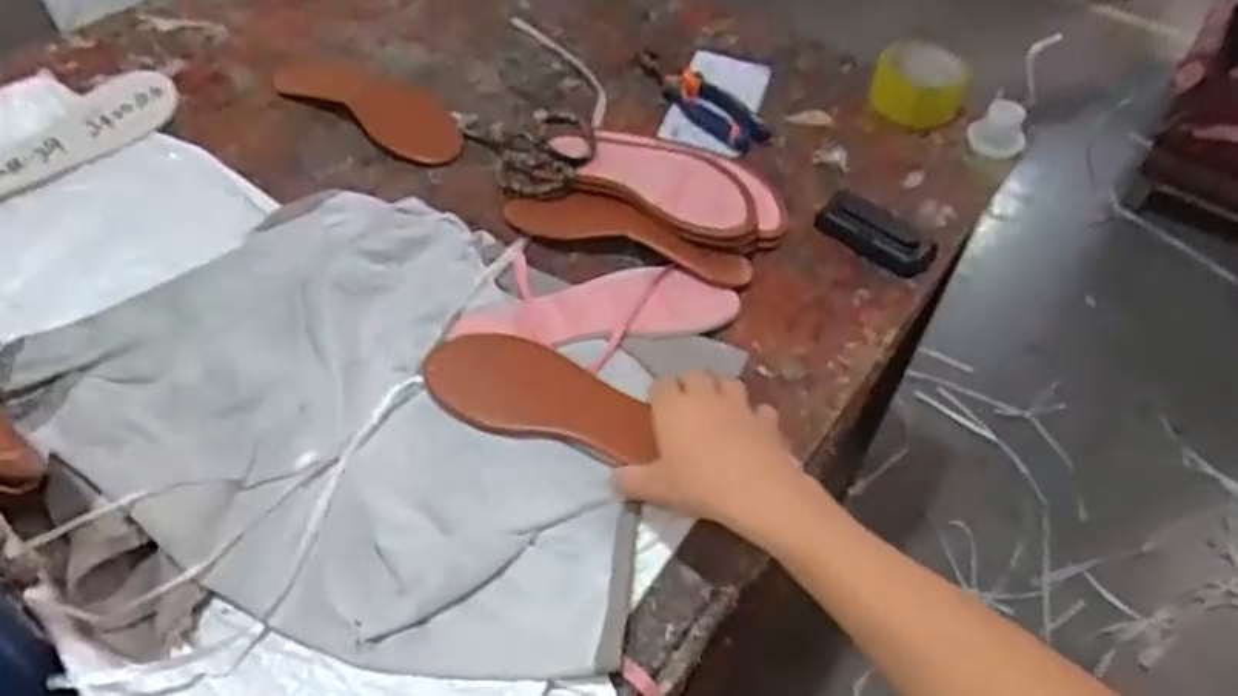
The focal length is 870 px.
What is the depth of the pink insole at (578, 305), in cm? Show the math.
Edges: (452, 327), (741, 303)
Real size across the view ≈ 23.7 cm
Apparent size = √((741 - 452)² + (327 - 303)²) = 290 px
Depth = focal length · real size / apparent size = 870 · 23.7 / 290 = 71.1 cm
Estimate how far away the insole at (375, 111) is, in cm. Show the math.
Edges: (284, 65), (457, 156)
Real size across the view ≈ 19.8 cm
Apparent size = √((457 - 284)² + (156 - 65)²) = 195 px
Depth = focal length · real size / apparent size = 870 · 19.8 / 195 = 88.3 cm
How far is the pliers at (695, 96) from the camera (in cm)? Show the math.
Edges: (636, 55), (764, 143)
Real size across the view ≈ 16.5 cm
Apparent size = √((764 - 636)² + (143 - 55)²) = 155 px
Depth = focal length · real size / apparent size = 870 · 16.5 / 155 = 92.6 cm
